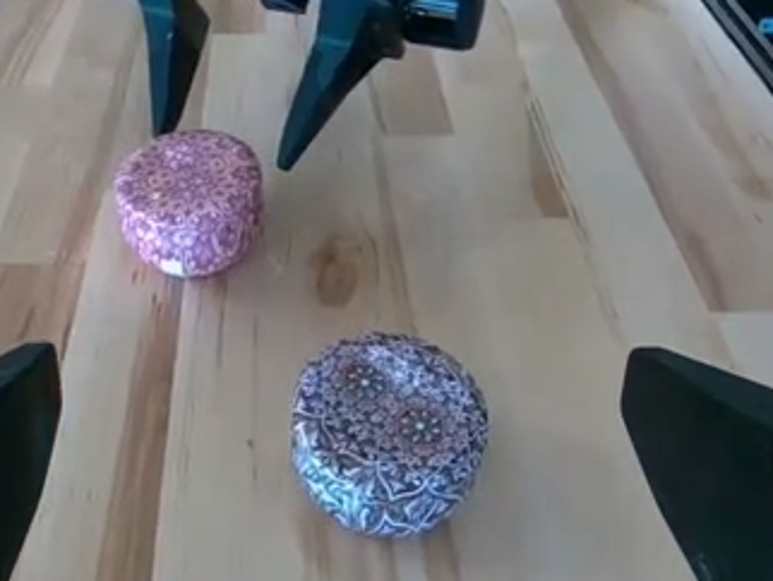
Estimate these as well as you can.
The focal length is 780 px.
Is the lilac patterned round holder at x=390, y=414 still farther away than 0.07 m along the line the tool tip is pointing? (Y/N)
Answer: Y.
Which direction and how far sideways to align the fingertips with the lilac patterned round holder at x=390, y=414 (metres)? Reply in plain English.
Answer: The lateral offset of the lilac patterned round holder at x=390, y=414 from the gripper fingertips is 0.026 m to the right.
